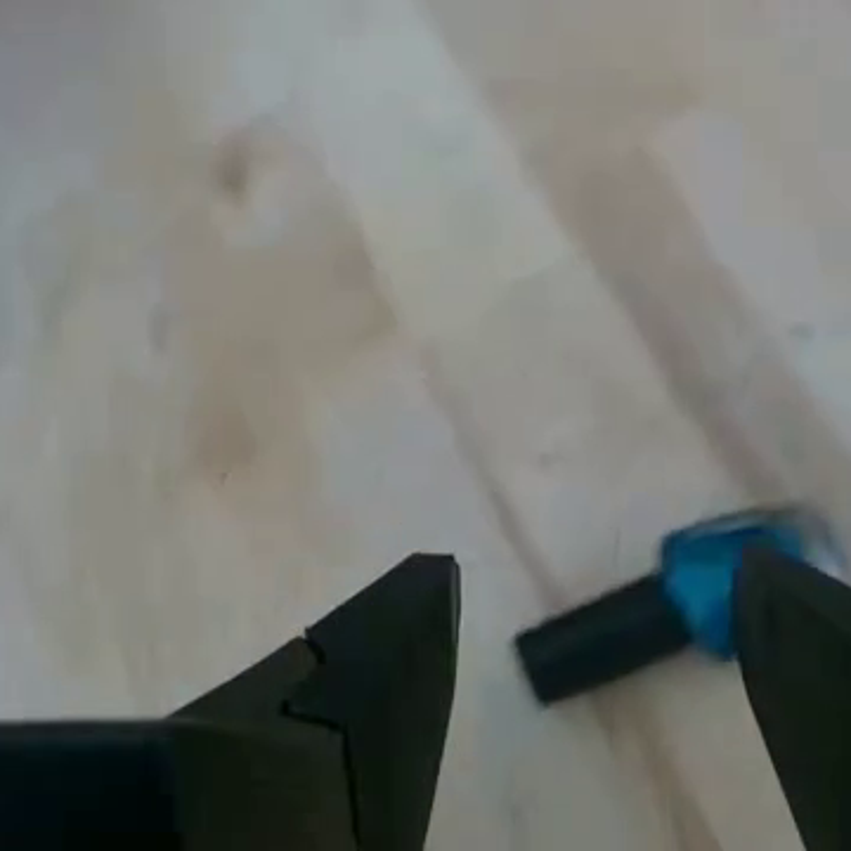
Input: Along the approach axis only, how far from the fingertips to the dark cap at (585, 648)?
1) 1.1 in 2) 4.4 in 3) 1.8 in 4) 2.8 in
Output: 1)
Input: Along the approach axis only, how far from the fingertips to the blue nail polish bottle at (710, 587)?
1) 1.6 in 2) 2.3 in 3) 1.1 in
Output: 3)
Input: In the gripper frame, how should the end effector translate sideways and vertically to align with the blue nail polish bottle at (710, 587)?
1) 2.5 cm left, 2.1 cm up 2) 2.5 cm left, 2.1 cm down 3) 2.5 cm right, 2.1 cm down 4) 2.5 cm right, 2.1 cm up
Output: 3)
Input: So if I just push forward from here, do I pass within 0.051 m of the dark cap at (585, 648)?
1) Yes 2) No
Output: 1)
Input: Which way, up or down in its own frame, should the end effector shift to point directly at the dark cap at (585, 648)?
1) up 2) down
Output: 2)
